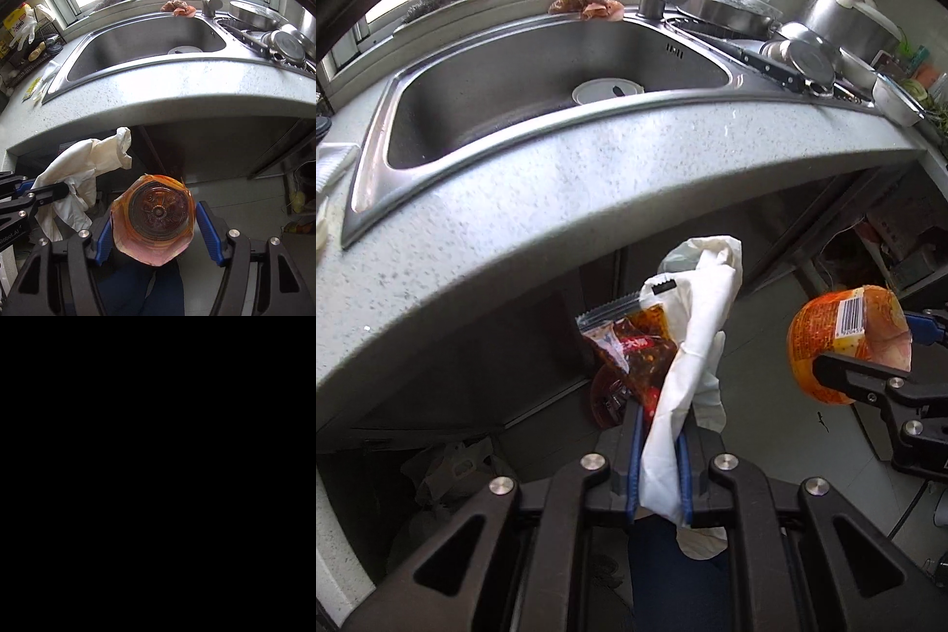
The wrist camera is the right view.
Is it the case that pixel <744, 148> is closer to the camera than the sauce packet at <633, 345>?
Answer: nope
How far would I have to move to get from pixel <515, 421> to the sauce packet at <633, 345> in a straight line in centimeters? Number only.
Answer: 77.0
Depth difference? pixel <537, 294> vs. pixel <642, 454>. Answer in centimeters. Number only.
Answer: 14.3
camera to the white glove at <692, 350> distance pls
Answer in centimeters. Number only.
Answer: 10.0
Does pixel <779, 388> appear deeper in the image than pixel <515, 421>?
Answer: yep
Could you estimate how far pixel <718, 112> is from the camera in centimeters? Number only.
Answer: 19.4
